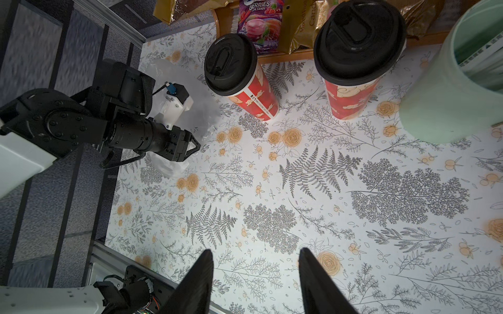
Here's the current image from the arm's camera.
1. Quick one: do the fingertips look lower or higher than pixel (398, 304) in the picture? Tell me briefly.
In the picture, the fingertips appear higher than pixel (398, 304).
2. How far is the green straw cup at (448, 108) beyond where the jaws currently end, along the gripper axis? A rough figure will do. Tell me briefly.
About 6 inches.
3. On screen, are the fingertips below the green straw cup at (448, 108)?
Yes.
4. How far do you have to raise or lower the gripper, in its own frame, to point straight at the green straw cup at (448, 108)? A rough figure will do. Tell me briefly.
2 inches up relative to the gripper axis.
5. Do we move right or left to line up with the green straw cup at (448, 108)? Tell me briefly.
Looks like right.
